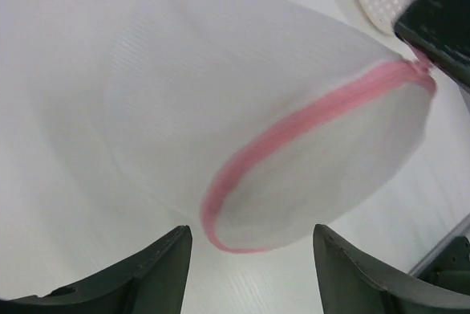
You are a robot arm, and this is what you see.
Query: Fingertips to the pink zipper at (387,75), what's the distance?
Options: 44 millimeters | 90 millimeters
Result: 90 millimeters
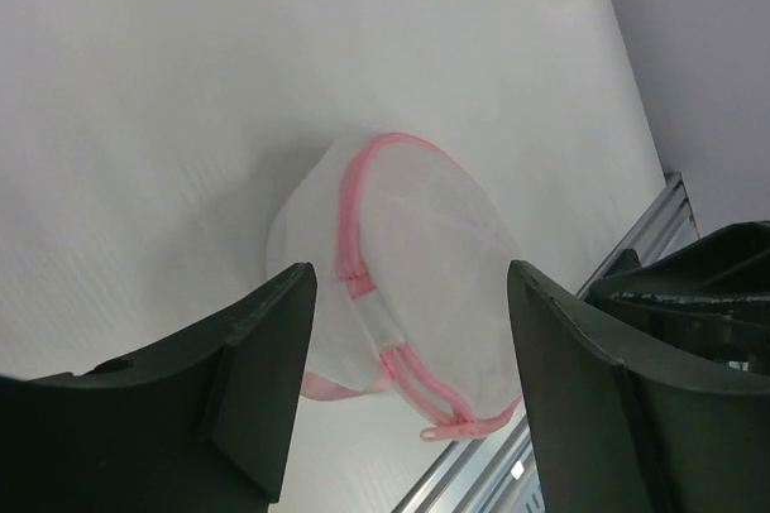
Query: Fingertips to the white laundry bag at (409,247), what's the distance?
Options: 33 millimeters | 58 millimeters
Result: 58 millimeters
